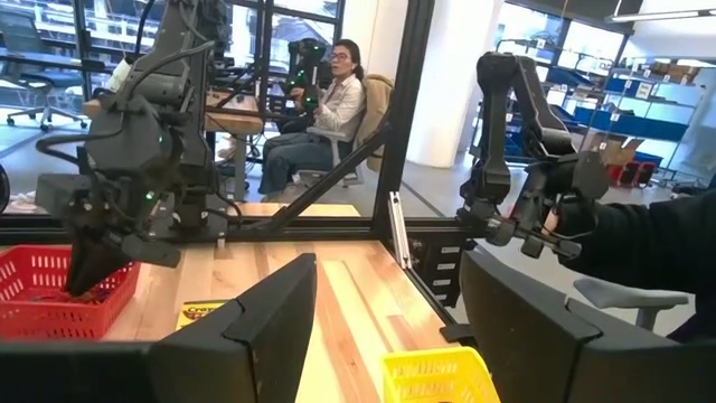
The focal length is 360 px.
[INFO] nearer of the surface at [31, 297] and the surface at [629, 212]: The surface at [31, 297].
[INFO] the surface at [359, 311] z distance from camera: 525 mm.
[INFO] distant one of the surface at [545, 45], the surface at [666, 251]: The surface at [545, 45].
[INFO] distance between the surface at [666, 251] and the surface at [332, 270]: 497 mm.
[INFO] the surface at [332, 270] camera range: 616 mm.
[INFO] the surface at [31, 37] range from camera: 3239 mm.
